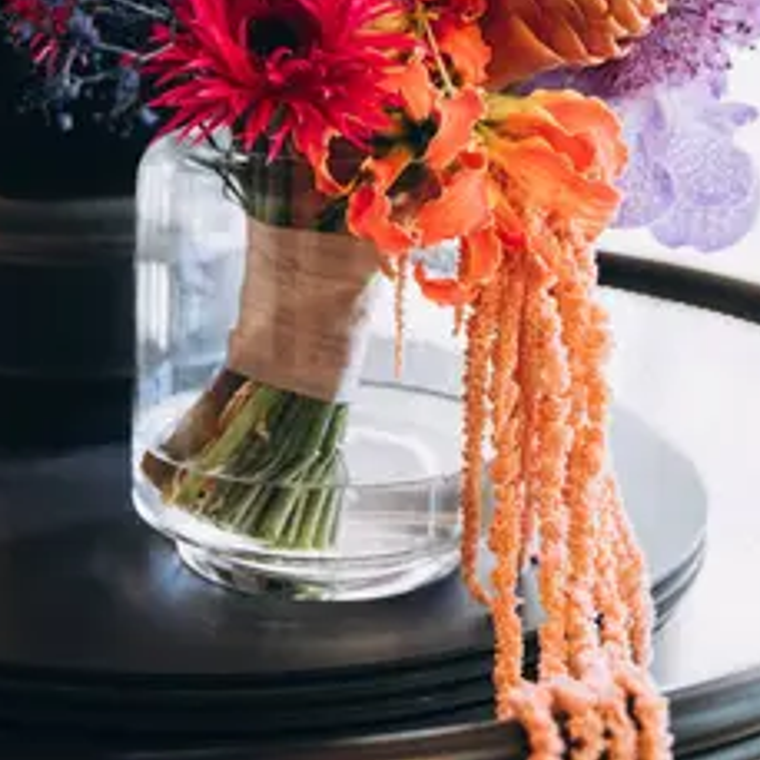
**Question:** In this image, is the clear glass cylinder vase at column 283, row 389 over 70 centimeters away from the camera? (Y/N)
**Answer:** Y

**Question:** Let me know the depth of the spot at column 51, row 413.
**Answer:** The depth is 128.6 centimeters.

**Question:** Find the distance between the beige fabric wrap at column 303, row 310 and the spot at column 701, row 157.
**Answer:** I'd say 18.2 centimeters.

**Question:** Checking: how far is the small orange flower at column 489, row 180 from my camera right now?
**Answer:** About 105.1 centimeters from the camera.

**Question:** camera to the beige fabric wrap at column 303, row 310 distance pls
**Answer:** It's about 112.4 centimeters away.

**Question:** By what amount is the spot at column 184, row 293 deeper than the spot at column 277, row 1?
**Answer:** Estimated 19.6 centimeters.

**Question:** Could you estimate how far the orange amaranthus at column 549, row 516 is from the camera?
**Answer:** It's 106.1 centimeters away.

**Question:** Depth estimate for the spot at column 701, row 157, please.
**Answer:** Its depth is about 118.8 centimeters.

